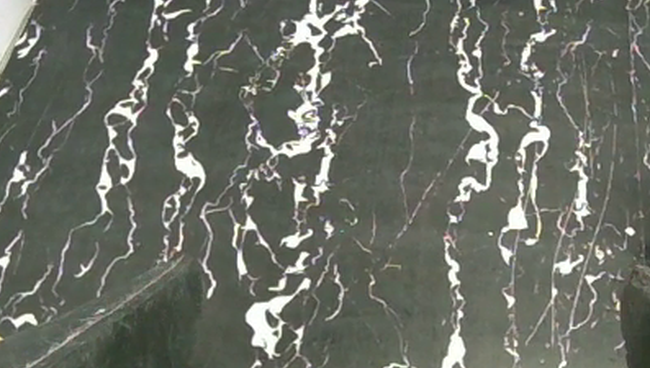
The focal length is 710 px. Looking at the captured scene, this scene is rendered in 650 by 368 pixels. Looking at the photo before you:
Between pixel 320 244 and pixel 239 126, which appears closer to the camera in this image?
pixel 320 244

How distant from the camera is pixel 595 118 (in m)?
0.529

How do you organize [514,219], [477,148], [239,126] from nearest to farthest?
1. [514,219]
2. [477,148]
3. [239,126]

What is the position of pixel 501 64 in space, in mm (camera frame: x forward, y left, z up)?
(565, -145, 97)

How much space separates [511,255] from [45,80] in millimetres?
398

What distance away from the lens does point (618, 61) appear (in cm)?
55.5

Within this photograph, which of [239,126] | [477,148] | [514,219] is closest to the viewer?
[514,219]

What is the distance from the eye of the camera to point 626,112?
1.736 feet

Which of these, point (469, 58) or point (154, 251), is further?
point (469, 58)

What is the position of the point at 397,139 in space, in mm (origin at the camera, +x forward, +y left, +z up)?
(540, -56, 34)

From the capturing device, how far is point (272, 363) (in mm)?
461

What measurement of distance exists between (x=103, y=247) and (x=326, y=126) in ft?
0.598

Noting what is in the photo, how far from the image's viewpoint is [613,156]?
0.510 metres

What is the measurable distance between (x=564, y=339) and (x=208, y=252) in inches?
9.82

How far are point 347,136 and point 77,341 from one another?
447 mm

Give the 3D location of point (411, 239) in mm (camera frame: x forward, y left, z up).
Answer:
(495, -62, -39)

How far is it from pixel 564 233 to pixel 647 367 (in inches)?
14.70

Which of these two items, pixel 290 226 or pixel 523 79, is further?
pixel 523 79

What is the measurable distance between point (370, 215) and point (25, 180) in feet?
0.852

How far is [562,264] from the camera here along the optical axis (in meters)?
0.471

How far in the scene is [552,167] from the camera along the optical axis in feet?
1.677

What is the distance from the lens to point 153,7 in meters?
0.638

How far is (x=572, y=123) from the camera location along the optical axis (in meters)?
0.529
